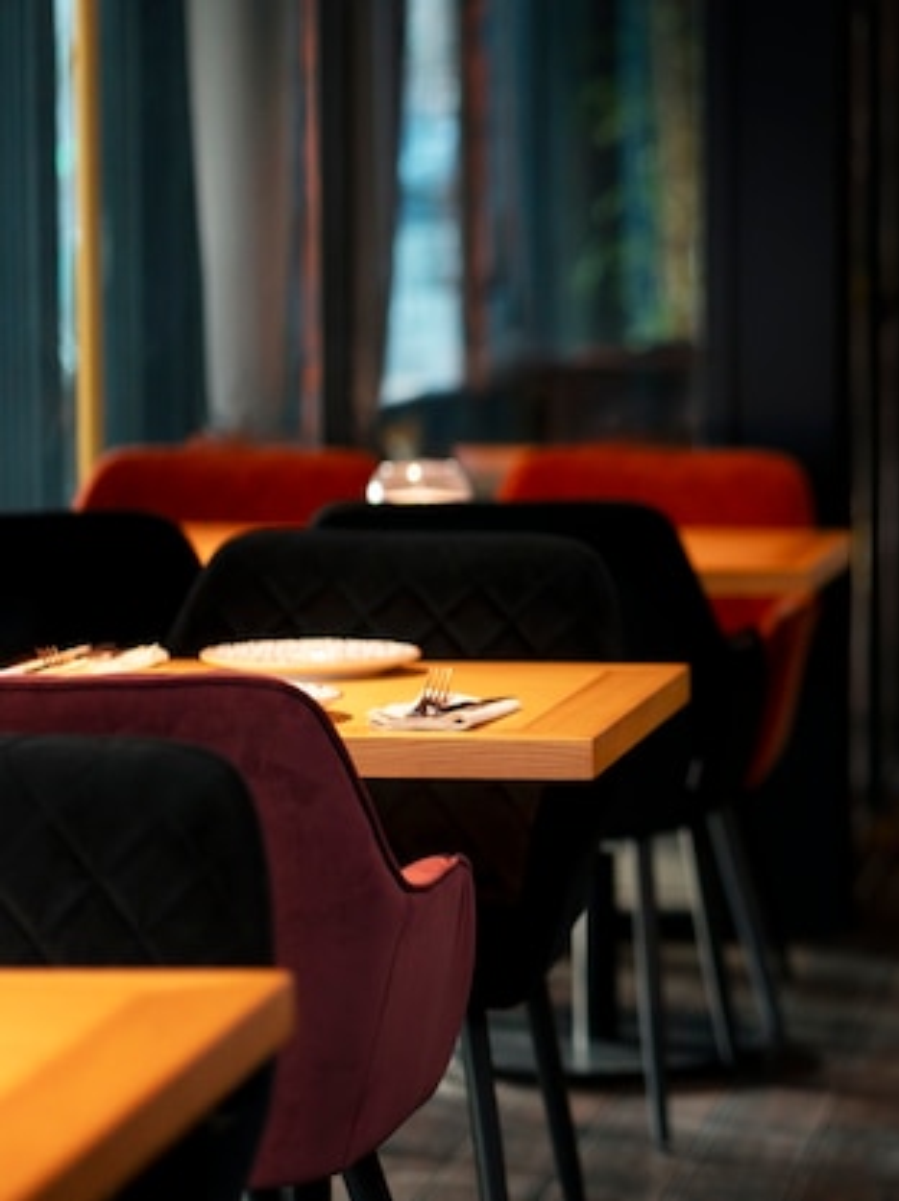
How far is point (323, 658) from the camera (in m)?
3.412
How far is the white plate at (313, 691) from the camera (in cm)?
320.7
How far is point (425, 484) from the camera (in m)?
4.656
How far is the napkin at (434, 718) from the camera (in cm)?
302.5
